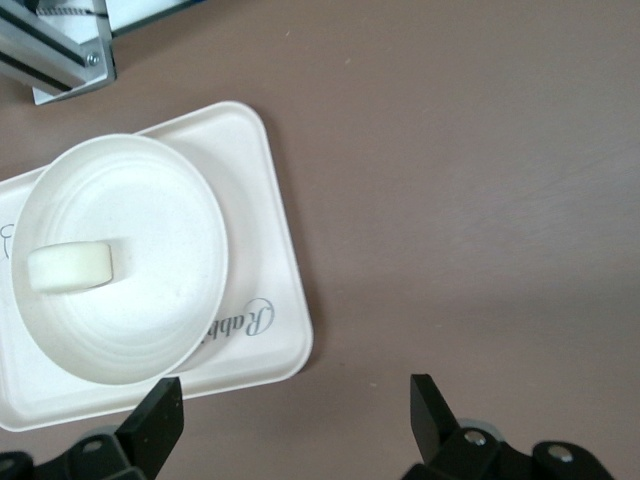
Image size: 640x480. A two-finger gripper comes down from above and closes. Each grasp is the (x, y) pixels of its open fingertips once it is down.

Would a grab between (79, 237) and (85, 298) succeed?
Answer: Yes

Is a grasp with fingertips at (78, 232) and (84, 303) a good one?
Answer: Yes

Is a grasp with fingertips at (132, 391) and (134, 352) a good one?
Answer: Yes

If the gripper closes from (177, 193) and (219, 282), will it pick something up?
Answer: No

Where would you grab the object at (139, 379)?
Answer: [[125, 196], [128, 130]]

